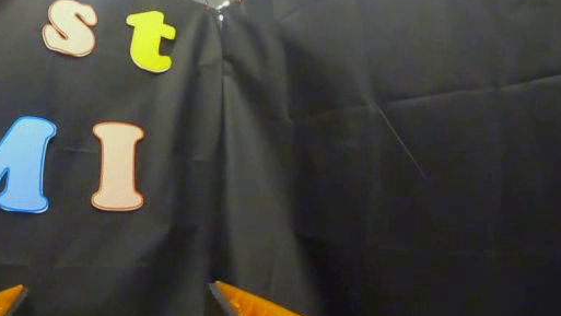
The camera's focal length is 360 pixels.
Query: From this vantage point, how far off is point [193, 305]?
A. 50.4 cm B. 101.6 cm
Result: B
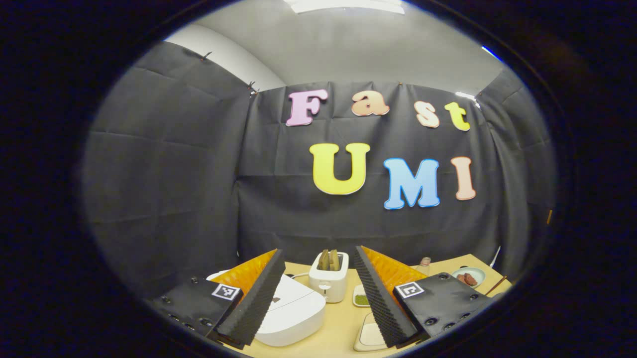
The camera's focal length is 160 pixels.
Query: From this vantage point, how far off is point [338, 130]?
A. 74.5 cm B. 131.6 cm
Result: A
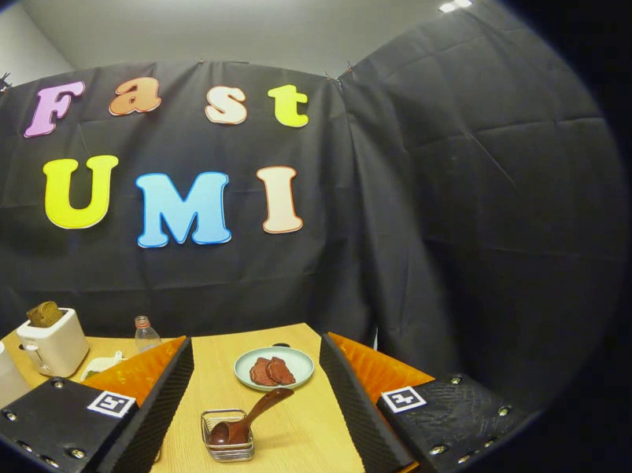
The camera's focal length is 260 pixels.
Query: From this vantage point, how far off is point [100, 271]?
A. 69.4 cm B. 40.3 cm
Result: A
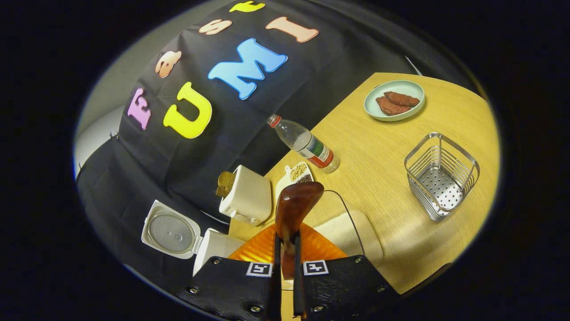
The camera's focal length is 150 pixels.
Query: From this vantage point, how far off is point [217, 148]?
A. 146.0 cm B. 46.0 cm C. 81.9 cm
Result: C
